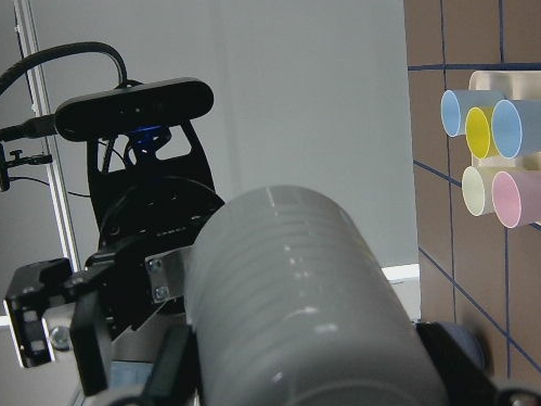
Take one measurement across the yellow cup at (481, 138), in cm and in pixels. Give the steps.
Real size ~ 7.3 cm
Edges: (478, 108), (483, 157)
Size in the image = sqrt((483 - 478)**2 + (157 - 108)**2) = 49 px
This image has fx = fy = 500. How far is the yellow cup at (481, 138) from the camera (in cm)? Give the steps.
Depth = focal length * real size / size in the image = 500 * 7.3 / 49 = 74.5 cm
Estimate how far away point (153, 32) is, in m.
2.045
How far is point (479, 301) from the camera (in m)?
1.004
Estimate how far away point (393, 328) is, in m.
0.115
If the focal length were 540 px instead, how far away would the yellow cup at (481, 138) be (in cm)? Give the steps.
Depth = focal length * real size / size in the image = 540 * 7.3 / 49 = 80.4 cm
